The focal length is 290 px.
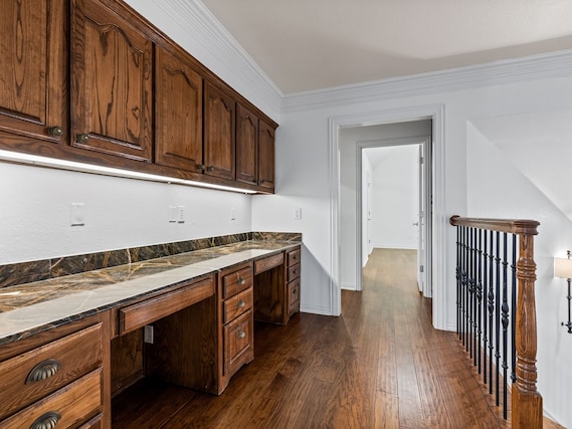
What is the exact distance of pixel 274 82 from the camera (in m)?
3.07

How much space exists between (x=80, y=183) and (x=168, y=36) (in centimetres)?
99

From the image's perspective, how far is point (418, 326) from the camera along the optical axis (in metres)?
2.92

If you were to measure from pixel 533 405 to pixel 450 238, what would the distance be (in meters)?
1.68

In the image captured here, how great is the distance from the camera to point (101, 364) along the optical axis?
39.9 inches

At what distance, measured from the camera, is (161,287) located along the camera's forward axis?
1284 mm

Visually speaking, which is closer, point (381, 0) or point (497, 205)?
point (381, 0)

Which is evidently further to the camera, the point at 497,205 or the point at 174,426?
the point at 497,205

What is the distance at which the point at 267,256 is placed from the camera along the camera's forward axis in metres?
2.40

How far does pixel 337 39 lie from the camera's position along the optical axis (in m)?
2.32

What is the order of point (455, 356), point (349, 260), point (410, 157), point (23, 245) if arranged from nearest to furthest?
point (23, 245)
point (455, 356)
point (349, 260)
point (410, 157)

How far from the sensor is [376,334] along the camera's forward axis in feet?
8.92

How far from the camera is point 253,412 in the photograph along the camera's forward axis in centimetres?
163

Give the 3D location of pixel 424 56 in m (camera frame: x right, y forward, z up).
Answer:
(1.21, 2.60, 1.38)

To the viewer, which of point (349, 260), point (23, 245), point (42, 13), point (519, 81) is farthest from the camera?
point (349, 260)

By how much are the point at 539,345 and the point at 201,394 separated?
9.89ft

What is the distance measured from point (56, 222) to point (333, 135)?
2624mm

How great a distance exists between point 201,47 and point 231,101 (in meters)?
0.49

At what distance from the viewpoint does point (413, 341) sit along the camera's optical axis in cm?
258

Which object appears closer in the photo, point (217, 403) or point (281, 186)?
point (217, 403)

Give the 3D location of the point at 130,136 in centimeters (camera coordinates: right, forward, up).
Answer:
(-80, 148, 40)

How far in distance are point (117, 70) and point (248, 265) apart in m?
1.37

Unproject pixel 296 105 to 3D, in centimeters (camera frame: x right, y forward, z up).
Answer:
(11, 337, 124)
